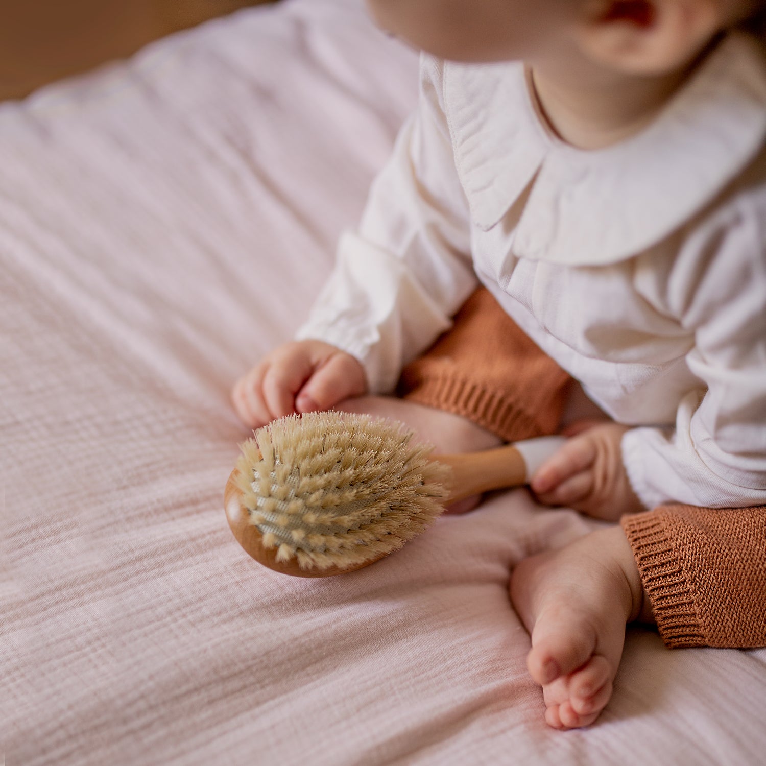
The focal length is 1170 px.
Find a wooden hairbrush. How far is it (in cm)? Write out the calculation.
Location: (352, 488)
Endpoints: (226, 508), (559, 444)
Apparent size = sqrt((559 - 226)^2 + (508 - 444)^2) = 339 px
Physical size ≈ 14.5 cm
Depth = focal length * physical size / apparent size = 1170 * 14.5 / 339 = 50.0 cm
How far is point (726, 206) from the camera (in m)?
0.45
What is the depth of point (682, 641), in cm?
53.5
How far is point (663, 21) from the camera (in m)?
0.44
